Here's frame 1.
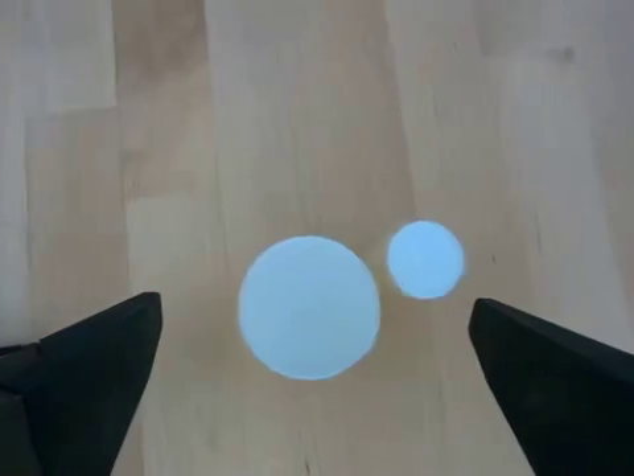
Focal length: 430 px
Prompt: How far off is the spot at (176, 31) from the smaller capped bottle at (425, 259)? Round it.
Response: Approx. 7 in.

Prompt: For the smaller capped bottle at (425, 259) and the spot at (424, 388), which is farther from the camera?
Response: The spot at (424, 388).

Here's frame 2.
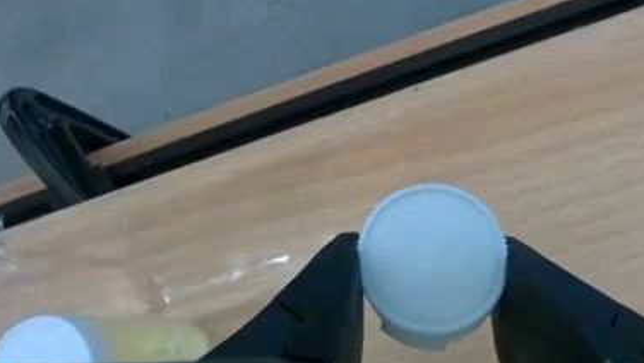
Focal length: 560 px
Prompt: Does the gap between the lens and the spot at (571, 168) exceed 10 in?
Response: No.

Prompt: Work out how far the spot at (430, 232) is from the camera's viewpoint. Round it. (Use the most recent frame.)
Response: Approx. 4 in.

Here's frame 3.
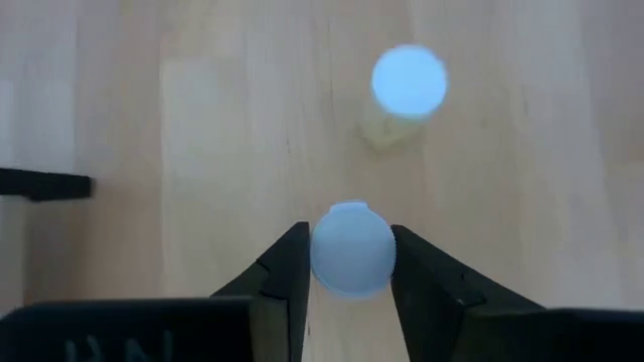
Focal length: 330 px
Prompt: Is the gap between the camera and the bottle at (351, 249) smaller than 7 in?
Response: Yes.

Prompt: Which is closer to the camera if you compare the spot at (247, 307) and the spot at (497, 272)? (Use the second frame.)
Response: The spot at (497, 272).

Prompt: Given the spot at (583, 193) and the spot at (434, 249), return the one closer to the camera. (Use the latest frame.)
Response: The spot at (434, 249).

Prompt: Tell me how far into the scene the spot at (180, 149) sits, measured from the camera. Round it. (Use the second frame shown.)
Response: Approx. 9 in.

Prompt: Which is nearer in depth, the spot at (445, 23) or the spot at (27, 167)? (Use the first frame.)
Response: The spot at (27, 167).

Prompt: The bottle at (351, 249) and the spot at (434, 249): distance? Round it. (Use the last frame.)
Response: Approx. 1 in.

